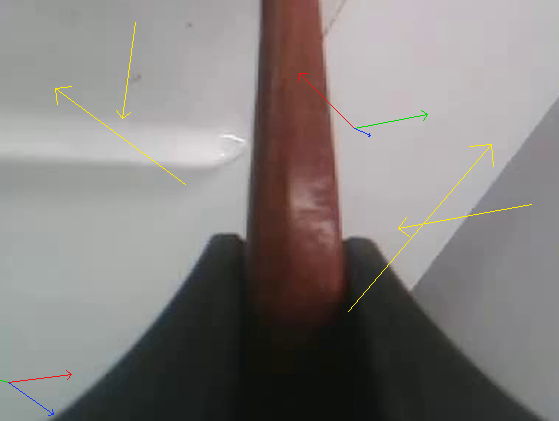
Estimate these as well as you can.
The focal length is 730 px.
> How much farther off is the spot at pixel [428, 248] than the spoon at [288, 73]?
499mm
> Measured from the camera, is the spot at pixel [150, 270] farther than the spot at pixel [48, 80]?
yes
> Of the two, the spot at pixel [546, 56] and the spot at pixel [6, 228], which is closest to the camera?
the spot at pixel [6, 228]
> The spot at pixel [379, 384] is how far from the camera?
78mm
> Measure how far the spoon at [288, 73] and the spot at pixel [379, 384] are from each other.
45mm
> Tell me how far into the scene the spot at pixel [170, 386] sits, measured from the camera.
78mm
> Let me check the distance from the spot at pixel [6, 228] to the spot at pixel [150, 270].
97mm
